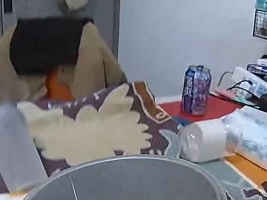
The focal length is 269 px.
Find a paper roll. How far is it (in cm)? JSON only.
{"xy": [203, 138], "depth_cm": 42.4}
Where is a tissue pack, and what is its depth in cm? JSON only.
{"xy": [258, 138], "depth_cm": 45.3}
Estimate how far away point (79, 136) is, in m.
0.513
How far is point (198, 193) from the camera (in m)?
0.114
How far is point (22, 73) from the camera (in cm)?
100.2
